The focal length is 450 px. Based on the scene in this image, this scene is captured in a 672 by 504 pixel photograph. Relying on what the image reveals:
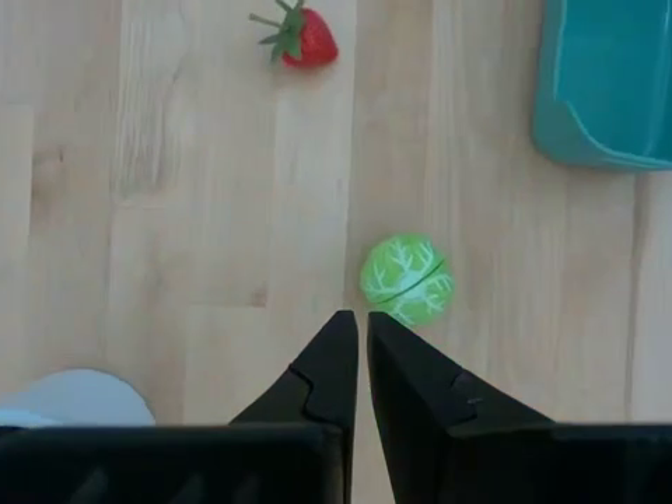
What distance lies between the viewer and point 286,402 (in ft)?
0.21

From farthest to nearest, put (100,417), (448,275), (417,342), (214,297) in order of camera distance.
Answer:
(214,297) > (448,275) > (100,417) > (417,342)

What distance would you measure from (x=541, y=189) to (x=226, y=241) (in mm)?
200

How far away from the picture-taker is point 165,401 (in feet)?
0.88

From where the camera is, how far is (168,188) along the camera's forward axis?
0.27 meters

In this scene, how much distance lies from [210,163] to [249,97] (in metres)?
0.05

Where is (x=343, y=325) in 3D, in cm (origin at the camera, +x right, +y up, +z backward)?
(0.2, -1.6, -9.6)

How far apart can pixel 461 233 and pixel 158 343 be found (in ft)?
0.65

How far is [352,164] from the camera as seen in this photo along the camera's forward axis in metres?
0.28

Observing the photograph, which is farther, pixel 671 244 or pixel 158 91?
pixel 671 244

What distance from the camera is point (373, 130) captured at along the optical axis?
280mm

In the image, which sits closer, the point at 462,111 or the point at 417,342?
the point at 417,342

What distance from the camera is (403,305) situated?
0.797ft

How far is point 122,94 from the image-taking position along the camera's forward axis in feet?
0.87

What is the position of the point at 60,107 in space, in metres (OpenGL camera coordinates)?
(-0.162, 0.085, -0.261)

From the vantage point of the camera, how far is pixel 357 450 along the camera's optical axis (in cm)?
27.9

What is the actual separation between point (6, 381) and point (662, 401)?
40.9 cm

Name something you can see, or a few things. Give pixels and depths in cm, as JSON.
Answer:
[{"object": "red strawberry", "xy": [304, 37], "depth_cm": 24.8}, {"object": "teal tupperware", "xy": [643, 84], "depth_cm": 29.3}]
